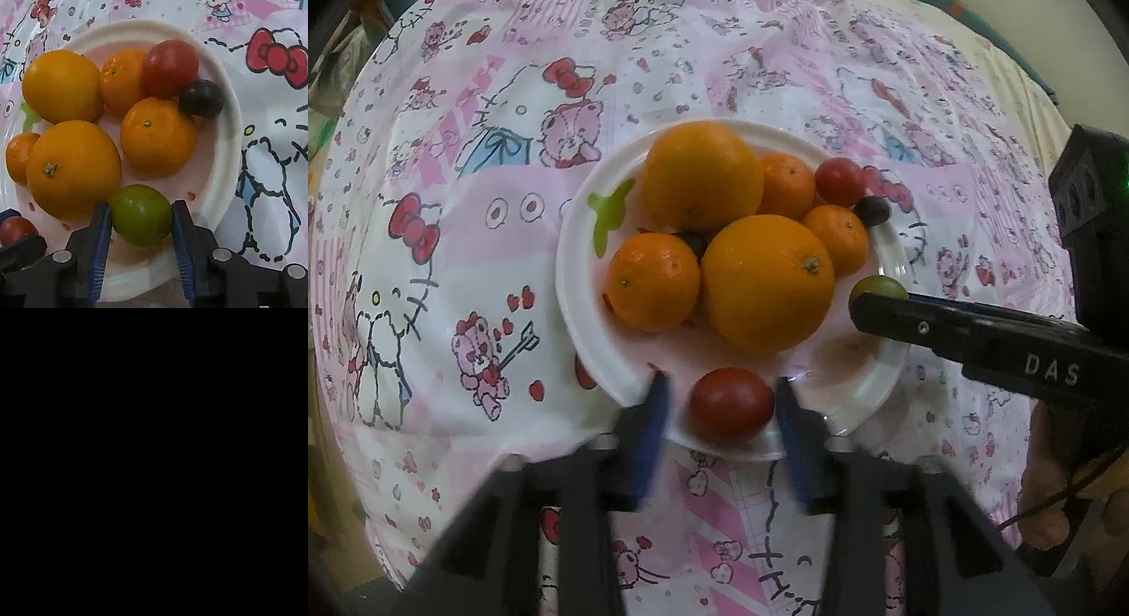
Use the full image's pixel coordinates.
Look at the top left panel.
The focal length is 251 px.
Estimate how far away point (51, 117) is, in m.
0.163
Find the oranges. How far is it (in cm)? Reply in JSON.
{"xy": [72, 169], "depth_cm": 12.9}
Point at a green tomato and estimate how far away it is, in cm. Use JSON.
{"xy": [140, 215], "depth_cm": 10.7}
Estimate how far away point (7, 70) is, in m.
0.253
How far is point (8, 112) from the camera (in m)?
0.231
